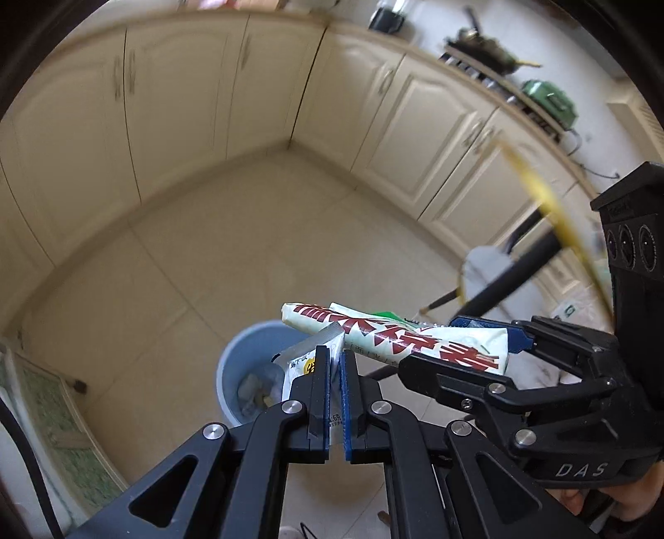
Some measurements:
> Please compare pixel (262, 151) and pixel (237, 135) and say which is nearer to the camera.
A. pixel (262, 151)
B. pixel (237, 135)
B
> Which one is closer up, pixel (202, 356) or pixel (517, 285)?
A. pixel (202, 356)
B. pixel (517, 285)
B
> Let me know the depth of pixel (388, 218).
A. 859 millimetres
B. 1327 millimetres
B
